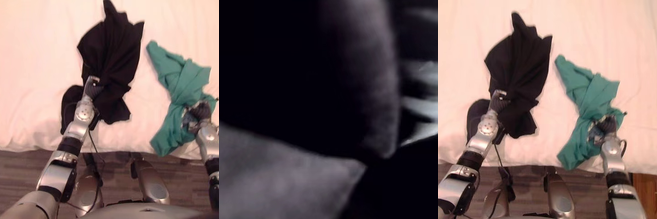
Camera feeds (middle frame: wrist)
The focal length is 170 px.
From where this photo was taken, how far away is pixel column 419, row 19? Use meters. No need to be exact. Close to 0.07 meters.
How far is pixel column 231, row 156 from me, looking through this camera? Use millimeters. Depth: 71 millimeters.
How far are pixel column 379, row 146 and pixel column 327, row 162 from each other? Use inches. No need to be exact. About 1 inch.
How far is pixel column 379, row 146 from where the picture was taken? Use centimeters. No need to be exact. 9 centimeters.
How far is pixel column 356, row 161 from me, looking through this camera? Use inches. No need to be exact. Pixel column 356, row 161 sits about 4 inches away.
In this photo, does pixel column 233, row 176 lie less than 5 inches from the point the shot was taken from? yep
